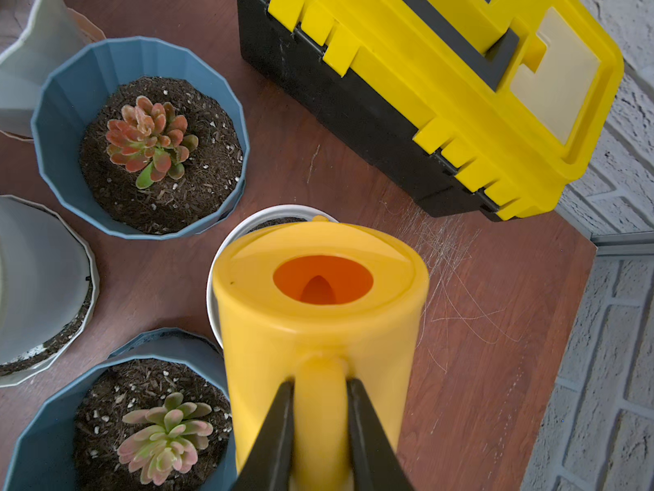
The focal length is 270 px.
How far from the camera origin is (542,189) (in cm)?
23.6

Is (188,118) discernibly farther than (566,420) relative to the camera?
No

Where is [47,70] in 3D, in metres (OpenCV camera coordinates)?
(-0.210, -0.122, 0.199)

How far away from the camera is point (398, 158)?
308 mm

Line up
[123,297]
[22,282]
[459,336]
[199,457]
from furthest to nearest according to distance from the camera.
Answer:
[459,336] > [123,297] > [199,457] > [22,282]

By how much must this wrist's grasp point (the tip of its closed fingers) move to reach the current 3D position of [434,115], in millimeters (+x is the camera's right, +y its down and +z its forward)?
(89, -149, 129)

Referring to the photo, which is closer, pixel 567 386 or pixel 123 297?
pixel 123 297

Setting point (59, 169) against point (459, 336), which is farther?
point (459, 336)

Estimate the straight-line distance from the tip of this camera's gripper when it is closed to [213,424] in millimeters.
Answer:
187

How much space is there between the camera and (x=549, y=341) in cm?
44.8

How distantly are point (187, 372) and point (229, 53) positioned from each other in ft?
1.10

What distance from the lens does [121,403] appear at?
0.715 ft

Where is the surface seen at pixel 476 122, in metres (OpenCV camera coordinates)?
(0.118, -0.091, 0.219)

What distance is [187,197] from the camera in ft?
0.74

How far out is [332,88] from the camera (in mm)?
272

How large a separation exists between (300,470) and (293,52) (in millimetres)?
300

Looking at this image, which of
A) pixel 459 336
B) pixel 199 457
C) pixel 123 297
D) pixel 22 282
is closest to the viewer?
pixel 22 282

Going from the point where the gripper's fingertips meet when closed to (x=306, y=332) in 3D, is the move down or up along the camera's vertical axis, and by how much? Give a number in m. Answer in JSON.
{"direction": "up", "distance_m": 0.028}

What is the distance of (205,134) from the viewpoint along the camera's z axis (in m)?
0.23

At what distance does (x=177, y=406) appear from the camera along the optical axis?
21.7 cm

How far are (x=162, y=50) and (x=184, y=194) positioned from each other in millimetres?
101

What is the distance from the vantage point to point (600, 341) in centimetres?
44.1

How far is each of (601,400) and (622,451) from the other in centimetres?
5.7

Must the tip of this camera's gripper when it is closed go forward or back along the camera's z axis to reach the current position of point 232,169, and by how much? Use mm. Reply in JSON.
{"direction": "forward", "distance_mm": 142}

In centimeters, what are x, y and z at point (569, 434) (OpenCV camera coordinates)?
(35.9, 26.1, 42.1)

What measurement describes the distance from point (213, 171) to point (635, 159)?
51.0 centimetres

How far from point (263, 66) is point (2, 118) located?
9.28 inches
